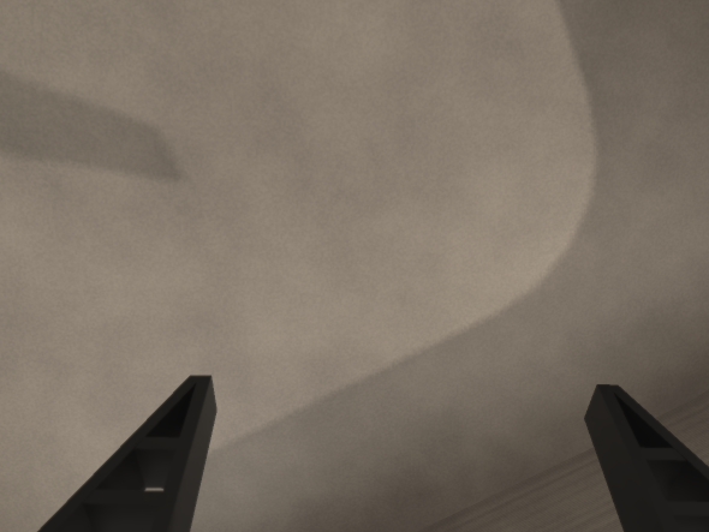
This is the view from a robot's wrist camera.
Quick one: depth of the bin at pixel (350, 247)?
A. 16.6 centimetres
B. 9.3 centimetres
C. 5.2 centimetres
A.
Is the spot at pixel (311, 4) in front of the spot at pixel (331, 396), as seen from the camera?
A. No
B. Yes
B.
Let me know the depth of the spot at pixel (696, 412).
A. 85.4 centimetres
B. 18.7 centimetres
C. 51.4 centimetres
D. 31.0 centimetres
B.
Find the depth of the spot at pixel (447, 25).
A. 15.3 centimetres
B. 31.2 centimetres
A.
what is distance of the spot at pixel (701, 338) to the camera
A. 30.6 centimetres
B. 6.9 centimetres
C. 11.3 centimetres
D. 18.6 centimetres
D.
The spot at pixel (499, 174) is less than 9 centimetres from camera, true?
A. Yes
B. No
B.
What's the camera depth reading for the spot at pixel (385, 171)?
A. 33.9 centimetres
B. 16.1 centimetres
B.
